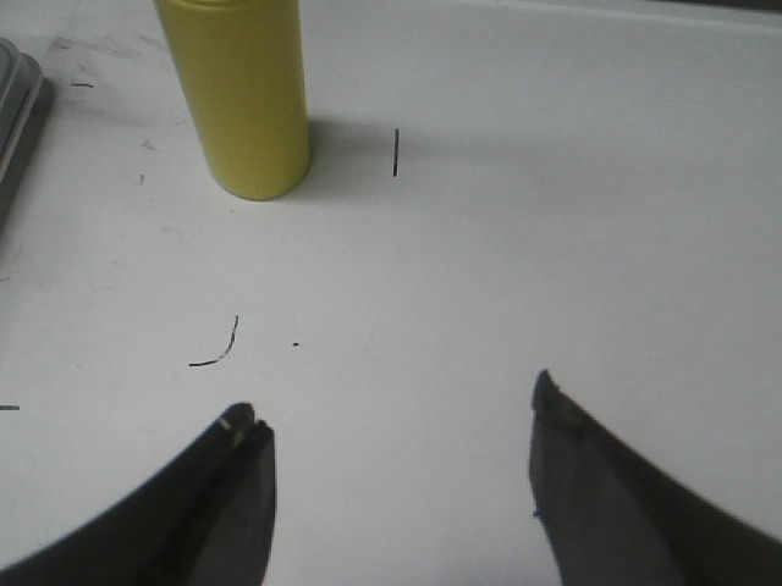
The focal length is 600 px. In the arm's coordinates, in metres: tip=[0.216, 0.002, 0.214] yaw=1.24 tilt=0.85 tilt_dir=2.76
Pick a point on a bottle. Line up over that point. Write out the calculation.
Bottle: at (235, 48)
Going straight down, the gripper lands at: (382, 539)
Error right in the image ≈ -0.065 m
Error up in the image ≈ 0.188 m
Image right, in the arm's axes = (cos(yaw), sin(yaw)) = (cos(1.24), sin(1.24)) = (0.325, 0.946)
Image up, in the arm's axes = (-sin(yaw), cos(yaw)) = (-0.946, 0.325)
Move = error right * image right + error up * image up = -0.065 * (0.325, 0.946) + 0.188 * (-0.946, 0.325) = (-0.199, 0.000) m
New position = tip + move = (0.216, 0.002) + (-0.199, 0.000) = (0.017, 0.002) m
Length of the move = sqrt((-0.199)^2 + 0.000^2) = 0.199 m
Already lined up (within 0.02 m)? 0.199 >= 0.02, so no
